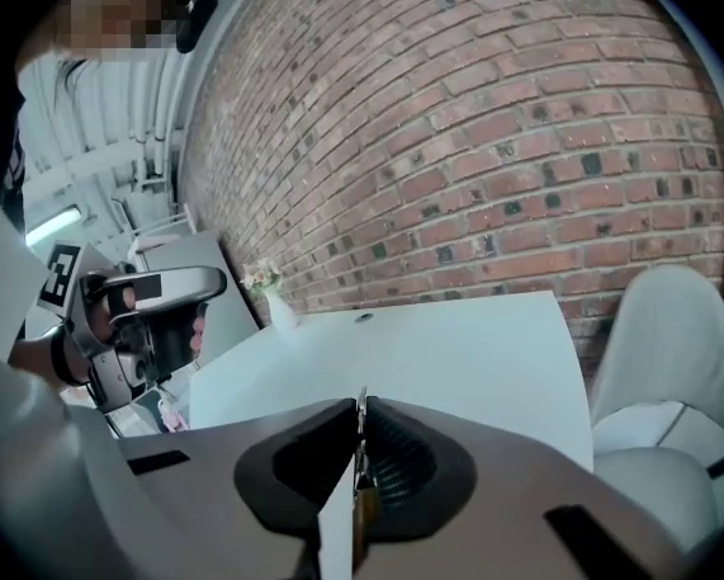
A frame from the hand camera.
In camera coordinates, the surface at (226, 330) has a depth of 116.6 cm.
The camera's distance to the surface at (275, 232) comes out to 84.1 cm.
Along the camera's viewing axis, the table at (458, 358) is 29.0 cm out.
